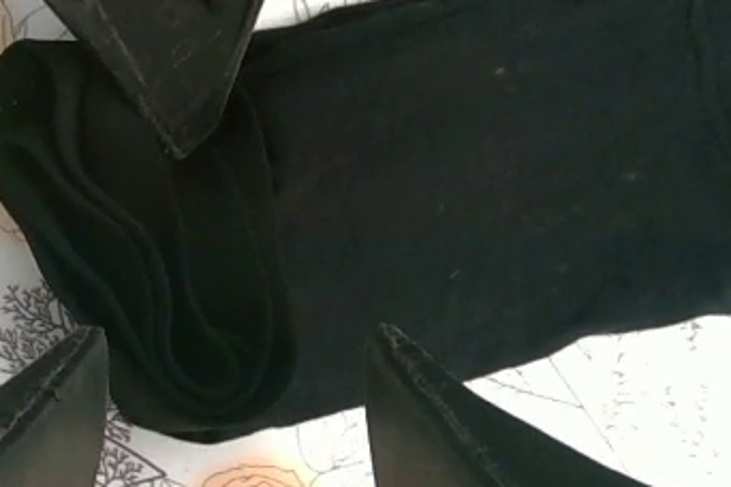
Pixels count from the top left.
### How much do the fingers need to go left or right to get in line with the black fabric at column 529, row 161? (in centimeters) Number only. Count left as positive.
-7.2

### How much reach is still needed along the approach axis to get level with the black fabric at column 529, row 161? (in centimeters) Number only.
6.8

